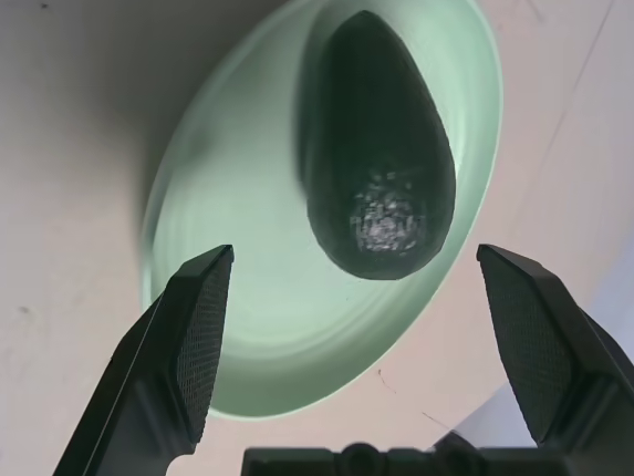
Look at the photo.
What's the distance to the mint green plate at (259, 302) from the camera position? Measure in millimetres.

190 millimetres

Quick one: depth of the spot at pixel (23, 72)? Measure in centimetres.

10.6 centimetres

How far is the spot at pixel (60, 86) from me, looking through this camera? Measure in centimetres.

11.2 centimetres

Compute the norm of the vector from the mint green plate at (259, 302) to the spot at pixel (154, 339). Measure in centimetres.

10.5 centimetres

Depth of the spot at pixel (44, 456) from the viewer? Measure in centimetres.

16.7 centimetres

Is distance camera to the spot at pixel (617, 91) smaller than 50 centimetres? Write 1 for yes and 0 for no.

1

